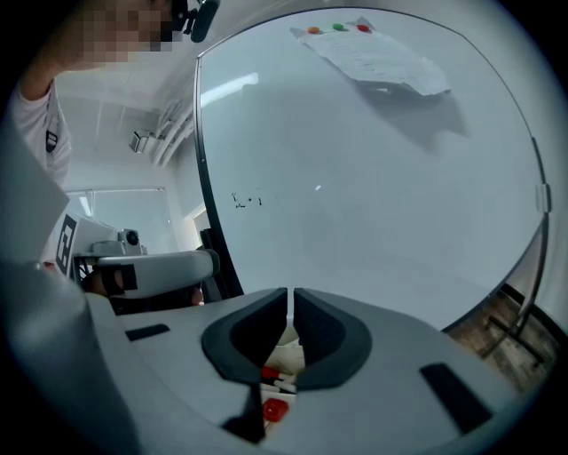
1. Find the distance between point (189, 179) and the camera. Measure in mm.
1861
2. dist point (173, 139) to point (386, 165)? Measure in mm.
2668
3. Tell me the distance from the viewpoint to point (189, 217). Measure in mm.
2072
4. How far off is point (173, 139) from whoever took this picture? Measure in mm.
1520
